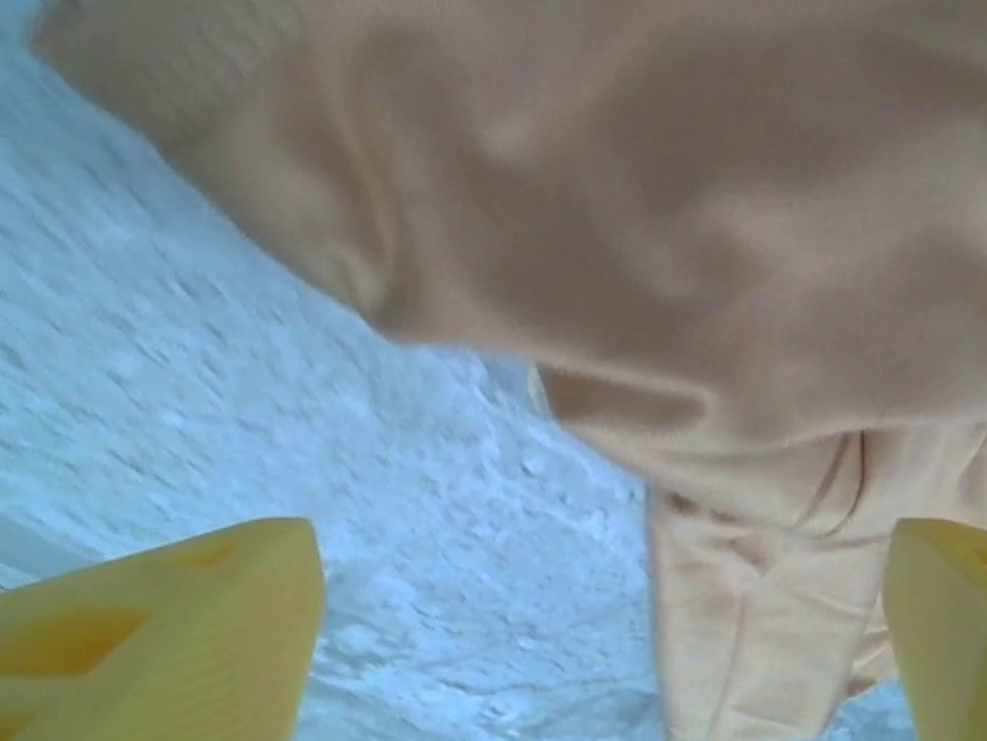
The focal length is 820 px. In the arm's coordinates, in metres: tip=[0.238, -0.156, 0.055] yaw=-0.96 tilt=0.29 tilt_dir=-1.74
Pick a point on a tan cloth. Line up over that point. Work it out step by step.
Tan cloth: at (791, 99)
Where the gripper would land: (568, 421)
Error right in the image ~ 0.032 m
Error up in the image ~ 0.037 m
Image right, in the arm's axes = (cos(yaw), sin(yaw)) = (cos(-0.96), sin(-0.96)) = (0.574, -0.819)
Image up, in the arm's axes = (-sin(yaw), cos(yaw)) = (0.819, 0.574)
Move = error right * image right + error up * image up = 0.032 * (0.574, -0.819) + 0.037 * (0.819, 0.574) = (0.049, -0.005) m
Goal = tip + move = (0.238, -0.156) + (0.049, -0.005) = (0.287, -0.161) m
Length of the move = sqrt(0.049**2 + (-0.005)**2) = 0.049 m
Lined up already (within 0.02 m)? 0.049 >= 0.02, so no
